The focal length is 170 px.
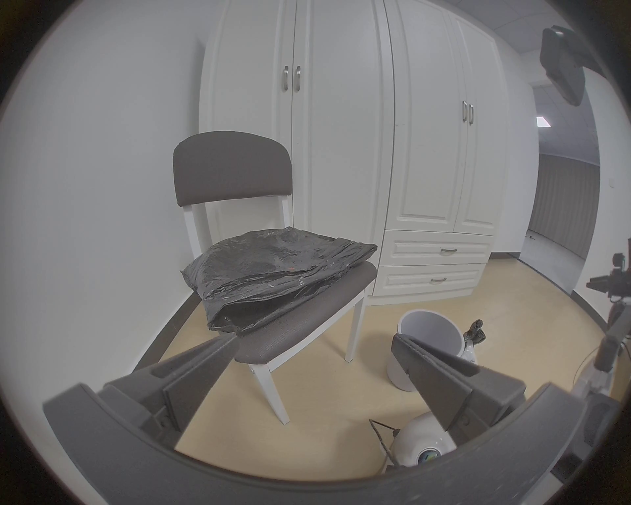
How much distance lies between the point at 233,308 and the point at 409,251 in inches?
31.60

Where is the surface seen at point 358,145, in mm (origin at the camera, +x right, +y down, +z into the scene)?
(168, -415, 579)

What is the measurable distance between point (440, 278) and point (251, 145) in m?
1.11

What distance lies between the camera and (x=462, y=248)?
0.76 m

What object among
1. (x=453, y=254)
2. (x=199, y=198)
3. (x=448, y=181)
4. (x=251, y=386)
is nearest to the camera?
(x=199, y=198)

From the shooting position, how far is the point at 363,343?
695 millimetres

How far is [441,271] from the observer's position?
0.82 m

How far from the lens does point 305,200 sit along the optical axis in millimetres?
670

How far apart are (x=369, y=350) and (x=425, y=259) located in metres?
0.53

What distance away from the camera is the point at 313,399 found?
468 millimetres

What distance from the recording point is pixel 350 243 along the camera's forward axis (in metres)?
0.45

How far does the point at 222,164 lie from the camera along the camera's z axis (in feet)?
1.31

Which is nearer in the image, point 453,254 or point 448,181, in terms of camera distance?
point 448,181

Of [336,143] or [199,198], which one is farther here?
[336,143]

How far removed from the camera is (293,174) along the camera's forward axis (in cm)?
62.7

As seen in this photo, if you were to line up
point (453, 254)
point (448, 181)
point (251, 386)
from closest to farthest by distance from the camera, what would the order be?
point (251, 386)
point (448, 181)
point (453, 254)

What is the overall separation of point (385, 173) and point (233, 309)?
695 millimetres

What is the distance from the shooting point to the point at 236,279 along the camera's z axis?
0.834 ft

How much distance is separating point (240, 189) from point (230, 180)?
0.04 m

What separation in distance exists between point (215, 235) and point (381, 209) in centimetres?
75.5

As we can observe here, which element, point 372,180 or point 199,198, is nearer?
point 199,198

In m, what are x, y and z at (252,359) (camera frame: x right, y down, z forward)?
(-0.086, 0.146, 0.203)

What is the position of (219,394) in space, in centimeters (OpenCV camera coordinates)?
(-34.4, 50.6, 44.8)
